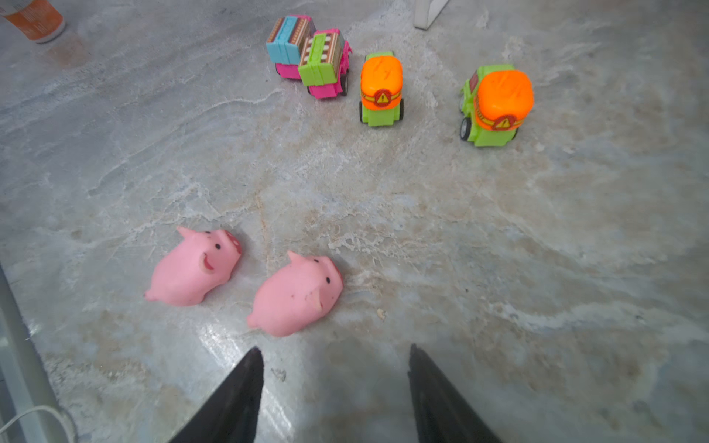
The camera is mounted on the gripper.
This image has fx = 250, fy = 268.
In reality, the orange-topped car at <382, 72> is 24 mm wide.
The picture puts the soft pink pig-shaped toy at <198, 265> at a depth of 126 mm.
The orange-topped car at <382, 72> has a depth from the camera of 148 mm.
